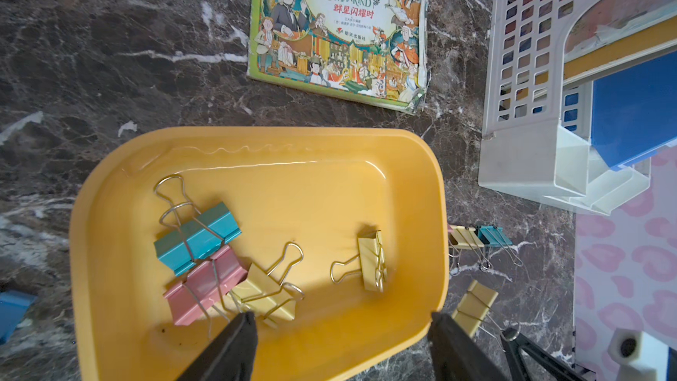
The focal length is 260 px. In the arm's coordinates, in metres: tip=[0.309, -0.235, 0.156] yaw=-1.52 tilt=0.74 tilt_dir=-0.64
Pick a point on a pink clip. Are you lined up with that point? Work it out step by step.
Pink clip: at (231, 272)
Going straight down, the gripper lands at: (259, 258)
Error right in the image ≈ -0.023 m
Error up in the image ≈ -0.004 m
Image right, in the arm's axes = (cos(yaw), sin(yaw)) = (cos(-1.52), sin(-1.52)) = (0.051, -0.999)
Image up, in the arm's axes = (-sin(yaw), cos(yaw)) = (0.999, 0.051)
Move = error right × image right + error up × image up = -0.023 × (0.051, -0.999) + (-0.004) × (0.999, 0.051) = (-0.005, 0.023) m
Goal = tip + move = (0.309, -0.235) + (-0.005, 0.023) = (0.304, -0.212) m
Length of the move = √((-0.005)² + 0.023²) = 0.024 m
Lined up (within 0.02 m)? 0.024 ≥ 0.02, so no
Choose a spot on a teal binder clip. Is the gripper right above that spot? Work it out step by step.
Teal binder clip: at (197, 237)
Going straight down, the gripper lands at: (259, 258)
Error right in the image ≈ -0.045 m
Error up in the image ≈ 0.020 m
Image right, in the arm's axes = (cos(yaw), sin(yaw)) = (cos(-1.52), sin(-1.52)) = (0.051, -0.999)
Image up, in the arm's axes = (-sin(yaw), cos(yaw)) = (0.999, 0.051)
Move = error right × image right + error up × image up = -0.045 × (0.051, -0.999) + 0.020 × (0.999, 0.051) = (0.018, 0.046) m
Goal = tip + move = (0.309, -0.235) + (0.018, 0.046) = (0.327, -0.189) m
Length of the move = √(0.018² + 0.046²) = 0.049 m
Lined up (within 0.02 m)? 0.049 ≥ 0.02, so no
